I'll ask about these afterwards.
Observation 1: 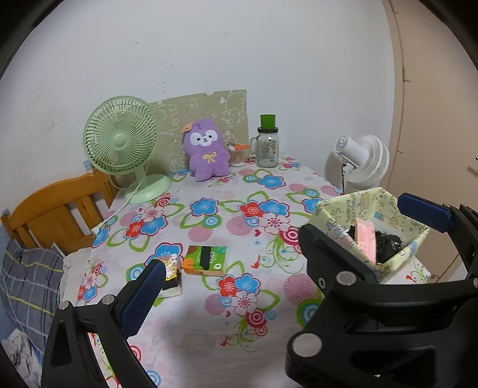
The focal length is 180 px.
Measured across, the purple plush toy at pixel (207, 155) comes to 4.8 inches.
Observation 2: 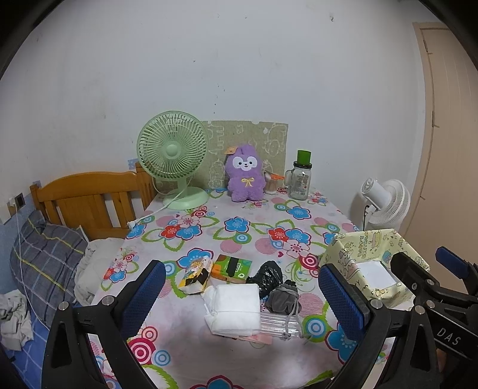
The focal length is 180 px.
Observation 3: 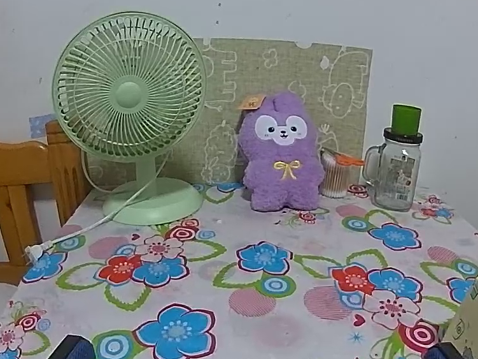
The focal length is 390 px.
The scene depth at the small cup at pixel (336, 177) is 28.6 inches.
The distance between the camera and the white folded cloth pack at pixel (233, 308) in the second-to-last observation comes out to 9.4 inches.
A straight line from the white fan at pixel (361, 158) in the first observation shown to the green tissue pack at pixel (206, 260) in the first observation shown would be 32.3 inches long.
